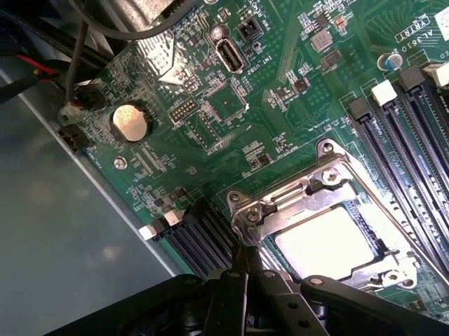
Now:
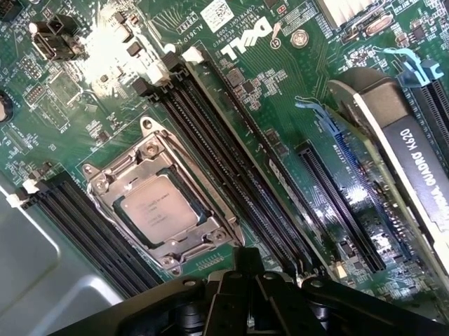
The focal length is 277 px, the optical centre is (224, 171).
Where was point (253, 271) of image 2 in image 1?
on the gripper
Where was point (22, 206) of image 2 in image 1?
[153, 238]
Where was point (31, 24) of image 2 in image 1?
[216, 30]
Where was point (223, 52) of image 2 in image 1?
out of view
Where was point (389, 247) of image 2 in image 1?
out of view
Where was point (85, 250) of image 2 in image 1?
hidden
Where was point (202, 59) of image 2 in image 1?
out of view
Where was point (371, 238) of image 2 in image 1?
out of view
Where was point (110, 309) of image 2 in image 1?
on the gripper
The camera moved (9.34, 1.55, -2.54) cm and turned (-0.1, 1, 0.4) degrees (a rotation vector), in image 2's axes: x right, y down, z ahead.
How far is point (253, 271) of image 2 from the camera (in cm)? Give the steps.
Same point in image 1: it moves with the camera, so can't triangulate
Depth ≈ 11.9 cm
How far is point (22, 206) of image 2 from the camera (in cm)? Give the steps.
Same point in image 1: (153, 238)
Lens distortion: small
With the camera's turn undone = (153, 238) rotated by (0.1, -1, -0.4) degrees = (148, 238)
Disparity in x = 148 − 22 = 126 px
Pixels from centre = 148 − 224 = -76 px
Depth = (focal length × move right − pixels from centre × move ahead) ÷ disparity = (277 × 9.34 − (-76) × (-2.54)) ÷ 126 = (2587.18 − 193.04) ÷ 126 = 2394.14 ÷ 126 = 19.0 cm
